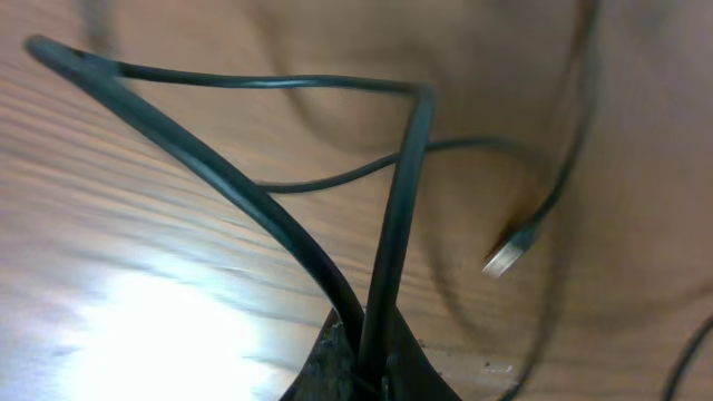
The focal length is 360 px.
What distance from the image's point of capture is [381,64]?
180mm

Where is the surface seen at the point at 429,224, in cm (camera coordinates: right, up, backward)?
(4.0, -1.3, -19.1)

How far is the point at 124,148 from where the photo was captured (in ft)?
0.554

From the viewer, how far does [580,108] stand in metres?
0.195

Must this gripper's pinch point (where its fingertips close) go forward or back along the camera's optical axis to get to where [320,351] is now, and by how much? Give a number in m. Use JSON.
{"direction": "back", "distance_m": 0.024}

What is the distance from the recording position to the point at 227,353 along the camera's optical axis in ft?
0.605

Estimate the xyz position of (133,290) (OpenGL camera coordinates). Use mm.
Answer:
(-108, -45, -176)

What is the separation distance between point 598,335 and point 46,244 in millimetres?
298

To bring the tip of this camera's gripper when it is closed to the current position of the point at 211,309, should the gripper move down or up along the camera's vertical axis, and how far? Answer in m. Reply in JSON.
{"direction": "down", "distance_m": 0.021}

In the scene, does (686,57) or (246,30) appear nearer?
(246,30)

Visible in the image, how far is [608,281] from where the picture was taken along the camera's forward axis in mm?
207

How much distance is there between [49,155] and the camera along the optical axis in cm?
16.5

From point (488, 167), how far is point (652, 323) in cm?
14.2

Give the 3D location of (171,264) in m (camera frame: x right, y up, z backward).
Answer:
(-0.089, -0.032, -0.177)

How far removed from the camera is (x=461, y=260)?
0.639ft

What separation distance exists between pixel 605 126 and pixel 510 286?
10.3cm

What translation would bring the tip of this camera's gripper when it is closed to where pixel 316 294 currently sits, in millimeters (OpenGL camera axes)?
(-19, -15, -93)

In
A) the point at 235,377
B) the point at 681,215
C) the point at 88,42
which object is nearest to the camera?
the point at 88,42

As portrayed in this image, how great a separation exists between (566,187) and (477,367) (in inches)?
4.40

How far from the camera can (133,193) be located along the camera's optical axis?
0.562 ft

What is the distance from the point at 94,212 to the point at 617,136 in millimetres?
275

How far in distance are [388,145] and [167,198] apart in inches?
4.37

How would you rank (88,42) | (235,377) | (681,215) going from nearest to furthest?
(88,42)
(235,377)
(681,215)

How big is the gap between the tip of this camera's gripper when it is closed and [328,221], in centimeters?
9.3

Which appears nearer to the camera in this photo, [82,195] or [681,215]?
[82,195]

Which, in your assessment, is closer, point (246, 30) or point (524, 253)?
point (246, 30)

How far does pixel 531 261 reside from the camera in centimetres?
20.0
